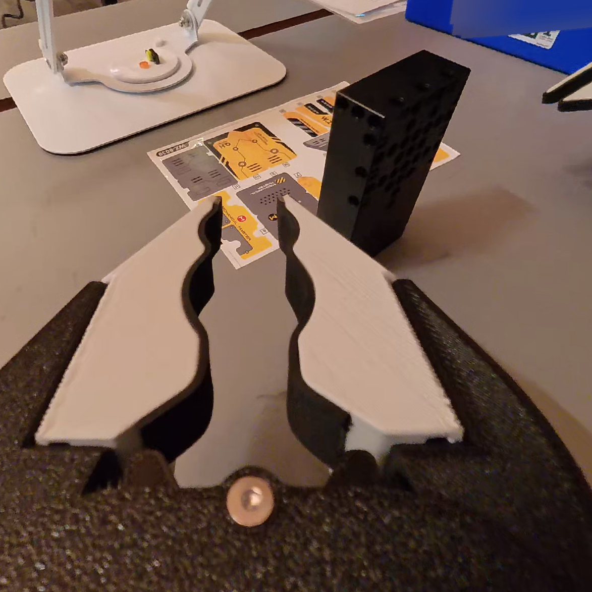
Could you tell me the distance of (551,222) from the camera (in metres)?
0.268

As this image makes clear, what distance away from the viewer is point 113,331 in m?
0.080

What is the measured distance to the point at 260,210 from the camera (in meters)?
0.256

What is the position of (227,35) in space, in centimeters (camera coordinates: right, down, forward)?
(-7.2, -27.6, 38.5)

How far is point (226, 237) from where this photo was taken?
0.241 metres

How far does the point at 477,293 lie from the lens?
0.766ft

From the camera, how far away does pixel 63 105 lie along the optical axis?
30.1 cm

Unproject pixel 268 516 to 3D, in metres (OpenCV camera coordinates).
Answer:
(-0.004, 0.027, 0.056)

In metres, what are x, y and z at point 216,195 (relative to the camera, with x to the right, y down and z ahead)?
(-0.055, -0.070, 0.261)

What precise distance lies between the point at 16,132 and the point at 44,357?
306 millimetres

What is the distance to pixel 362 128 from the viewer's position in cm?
15.2

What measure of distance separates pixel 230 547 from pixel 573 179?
0.331 meters

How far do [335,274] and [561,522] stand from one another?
0.057m

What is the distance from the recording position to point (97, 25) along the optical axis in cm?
39.1

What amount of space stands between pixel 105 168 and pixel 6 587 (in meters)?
0.275

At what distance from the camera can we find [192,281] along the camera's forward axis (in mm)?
94
